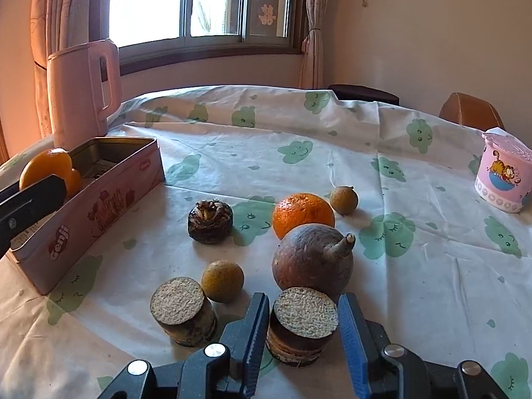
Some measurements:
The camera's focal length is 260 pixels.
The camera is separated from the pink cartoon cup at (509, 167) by 24.9 centimetres.
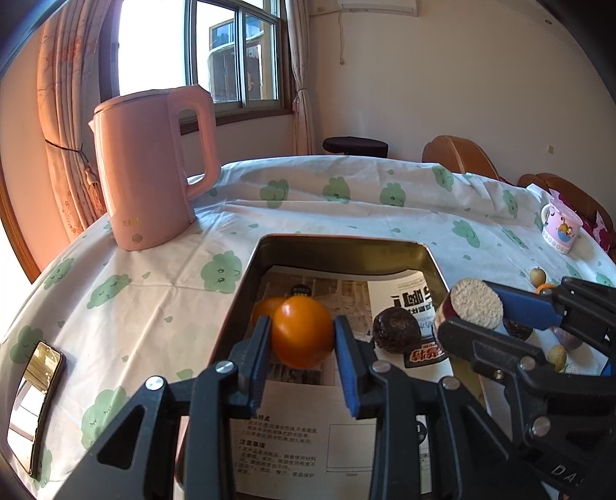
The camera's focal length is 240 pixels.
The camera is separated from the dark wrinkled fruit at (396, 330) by 14.6 centimetres.
